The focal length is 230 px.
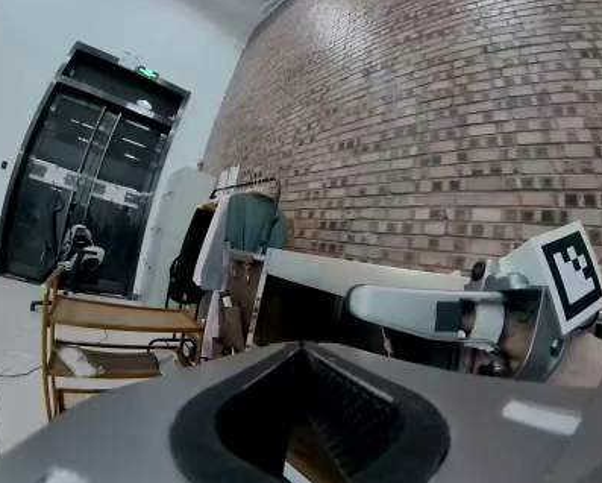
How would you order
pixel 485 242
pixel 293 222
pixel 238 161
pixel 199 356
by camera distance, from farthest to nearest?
pixel 238 161 > pixel 293 222 > pixel 199 356 > pixel 485 242

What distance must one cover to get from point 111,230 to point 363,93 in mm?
3428

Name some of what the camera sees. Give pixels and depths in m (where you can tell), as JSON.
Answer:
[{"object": "cart", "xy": [119, 313], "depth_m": 0.852}, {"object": "slipper", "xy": [79, 363]}]

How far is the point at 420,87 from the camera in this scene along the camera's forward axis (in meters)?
0.969

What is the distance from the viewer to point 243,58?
131.13 inches

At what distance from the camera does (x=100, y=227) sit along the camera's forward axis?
2.535 metres

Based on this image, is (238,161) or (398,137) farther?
(238,161)

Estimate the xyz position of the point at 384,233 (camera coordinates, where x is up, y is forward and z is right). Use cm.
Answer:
(3.6, 99.5, 37.4)

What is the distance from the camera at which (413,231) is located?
900 mm

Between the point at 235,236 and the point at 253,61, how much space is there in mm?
3157

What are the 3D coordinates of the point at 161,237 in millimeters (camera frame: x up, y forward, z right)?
(36, 2294, -1541)

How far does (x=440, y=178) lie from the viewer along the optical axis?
2.796 ft

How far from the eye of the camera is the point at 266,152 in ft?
6.194

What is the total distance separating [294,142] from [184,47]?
323.3cm

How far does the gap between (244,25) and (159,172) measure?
3467 mm

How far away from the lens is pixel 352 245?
1.101 m

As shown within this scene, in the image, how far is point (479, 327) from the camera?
121mm

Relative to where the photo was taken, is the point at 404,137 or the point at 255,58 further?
the point at 255,58
